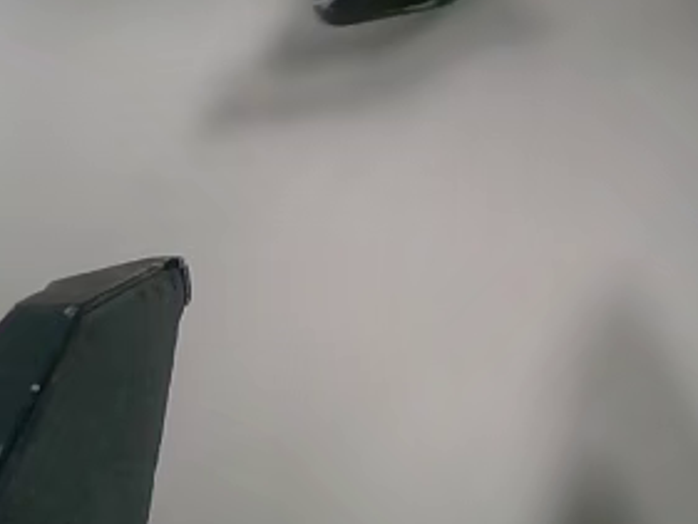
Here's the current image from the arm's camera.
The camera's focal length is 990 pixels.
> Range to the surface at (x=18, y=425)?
Close to 6.8 centimeters.
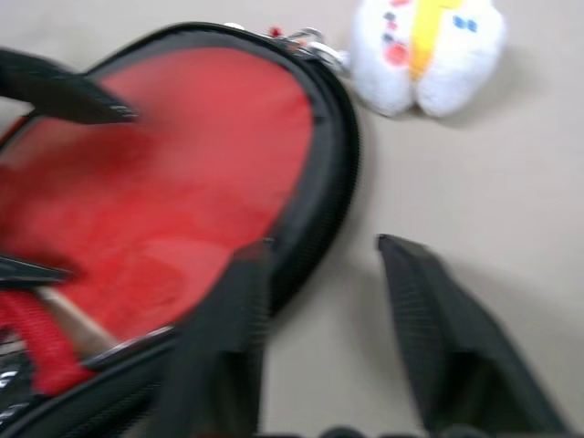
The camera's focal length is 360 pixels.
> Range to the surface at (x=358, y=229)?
Close to 14.5 centimeters.
